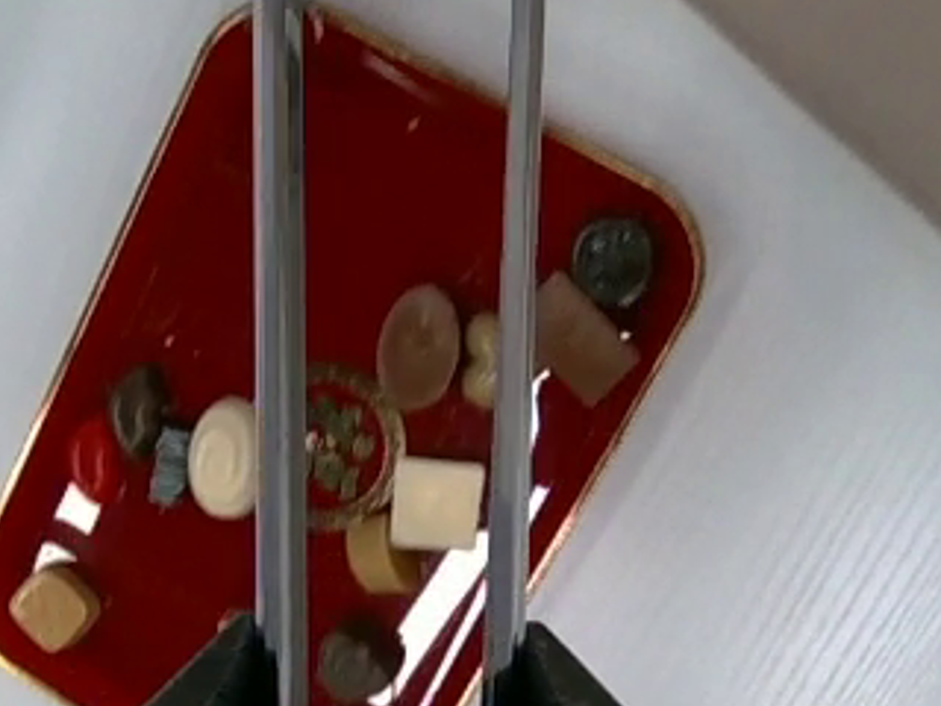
How wide is the cream square, so I know how far to open the claw? -> approx. 2.7 centimetres
distance from the red tray @ (401, 136) to the cream square @ (436, 489)? -> approx. 10.9 centimetres
what depth is the red tray at -> approx. 35.4 centimetres
